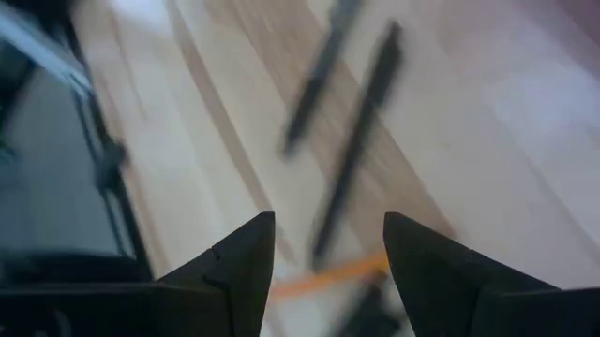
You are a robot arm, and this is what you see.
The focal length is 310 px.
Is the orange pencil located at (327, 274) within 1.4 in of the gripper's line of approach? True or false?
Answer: False
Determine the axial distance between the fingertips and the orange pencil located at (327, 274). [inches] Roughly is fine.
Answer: Approx. 2 in.
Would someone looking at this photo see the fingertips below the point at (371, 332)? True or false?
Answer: False.
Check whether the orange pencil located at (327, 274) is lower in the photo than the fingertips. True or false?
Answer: True.
